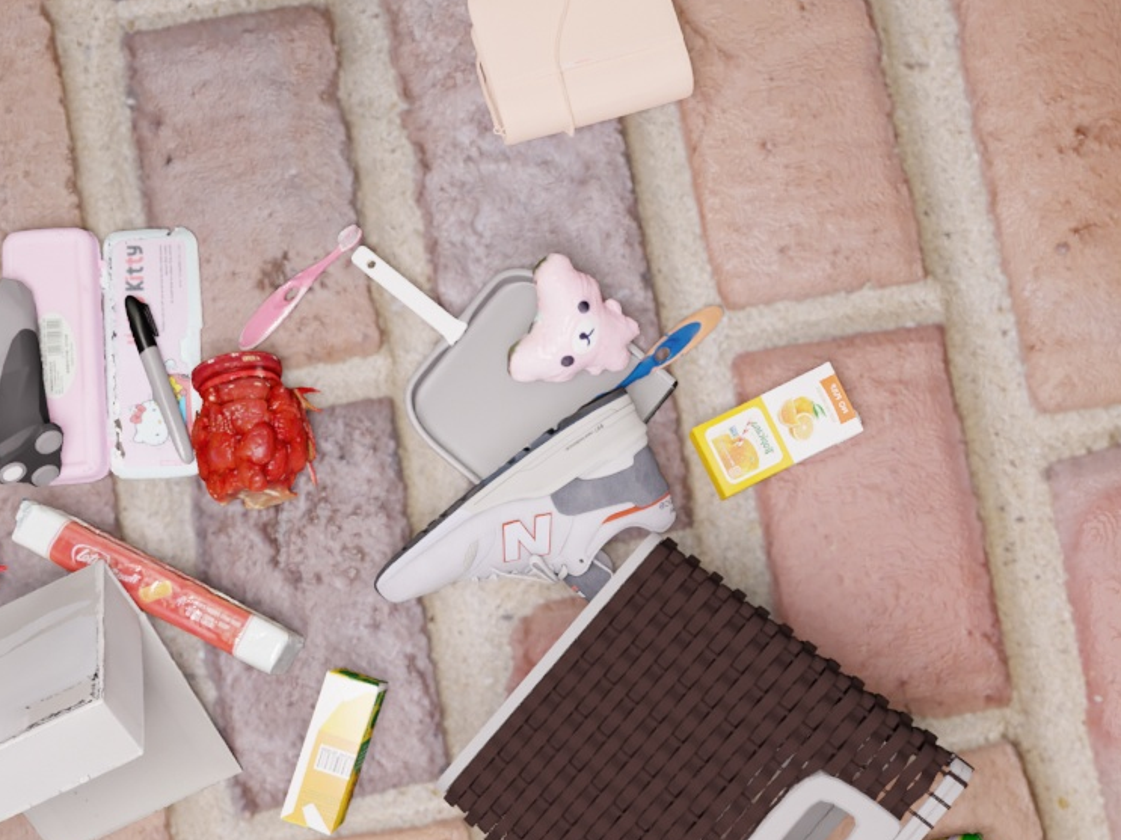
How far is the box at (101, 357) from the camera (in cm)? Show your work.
Edges: (76, 227), (76, 483)
Real size ≈ 20.1 cm
Size in the image = 483 − 227 = 256 px
Focal length ≈ 1380 px
Distance = focal length × real size / size in the image = 1380 × 20.1 / 256 = 108.4 cm
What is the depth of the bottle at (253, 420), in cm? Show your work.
Edges: (256, 349), (256, 509)
Real size ≈ 12.2 cm
Size in the image = 509 − 349 = 160 px
Distance = focal length × real size / size in the image = 1380 × 12.2 / 160 = 105.2 cm
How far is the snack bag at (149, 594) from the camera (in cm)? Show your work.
Edges: (17, 515), (291, 658)
Real size ≈ 23.6 cm
Size in the image = √((291 − 17)² + (658 − 515)²) = 309 px
Distance = focal length × real size / size in the image = 1380 × 23.6 / 309 = 105.4 cm
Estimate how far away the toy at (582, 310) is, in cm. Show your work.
Edges: (507, 359), (630, 359)
Real size ≈ 9.3 cm
Size in the image = 630 − 507 = 123 px
Distance = focal length × real size / size in the image = 1380 × 9.3 / 123 = 104.3 cm
